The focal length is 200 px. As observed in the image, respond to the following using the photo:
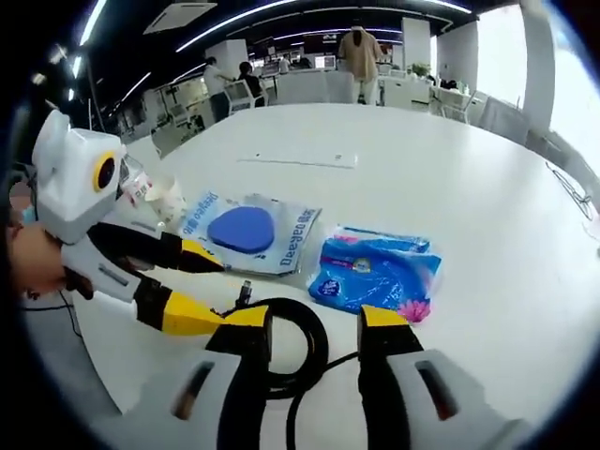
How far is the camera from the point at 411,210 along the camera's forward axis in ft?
0.897

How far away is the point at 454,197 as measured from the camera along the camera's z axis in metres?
0.284

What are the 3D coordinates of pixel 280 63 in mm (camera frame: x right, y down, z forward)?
(-520, -2719, 2675)

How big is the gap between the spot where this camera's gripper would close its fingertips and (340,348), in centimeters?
7.4

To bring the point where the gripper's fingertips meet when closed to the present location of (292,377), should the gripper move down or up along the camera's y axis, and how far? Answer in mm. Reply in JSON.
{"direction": "down", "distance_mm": 86}

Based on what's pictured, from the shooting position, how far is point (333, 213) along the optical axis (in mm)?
287

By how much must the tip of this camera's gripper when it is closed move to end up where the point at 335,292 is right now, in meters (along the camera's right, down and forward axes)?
(0.014, 0.019, 0.060)

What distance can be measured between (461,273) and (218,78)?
13.216 ft

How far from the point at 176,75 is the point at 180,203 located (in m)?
6.065

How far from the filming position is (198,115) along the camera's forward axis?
11.517ft

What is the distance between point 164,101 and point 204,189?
5691 mm

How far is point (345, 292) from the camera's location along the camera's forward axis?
0.186 m

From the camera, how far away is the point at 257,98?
2.473 m

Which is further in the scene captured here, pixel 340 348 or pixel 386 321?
pixel 340 348

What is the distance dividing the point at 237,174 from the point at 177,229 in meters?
0.180

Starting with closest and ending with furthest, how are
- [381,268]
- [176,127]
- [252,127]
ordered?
[381,268], [252,127], [176,127]

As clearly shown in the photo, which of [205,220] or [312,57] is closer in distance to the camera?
[205,220]

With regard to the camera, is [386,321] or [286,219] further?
[286,219]

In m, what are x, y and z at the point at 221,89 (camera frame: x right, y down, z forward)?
(-1.597, -2.311, 2.754)

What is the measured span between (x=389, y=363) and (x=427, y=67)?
3929mm

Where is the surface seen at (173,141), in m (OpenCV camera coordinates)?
(-3.148, -1.768, 3.517)

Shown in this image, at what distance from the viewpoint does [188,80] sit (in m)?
3.572

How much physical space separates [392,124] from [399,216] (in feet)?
1.484

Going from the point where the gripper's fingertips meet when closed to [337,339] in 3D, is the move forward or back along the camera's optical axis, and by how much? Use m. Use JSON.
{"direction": "forward", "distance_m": 0.033}

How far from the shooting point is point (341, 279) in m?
0.194

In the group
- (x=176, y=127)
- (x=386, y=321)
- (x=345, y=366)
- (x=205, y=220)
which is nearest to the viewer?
(x=386, y=321)

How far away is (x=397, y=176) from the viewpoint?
0.339m
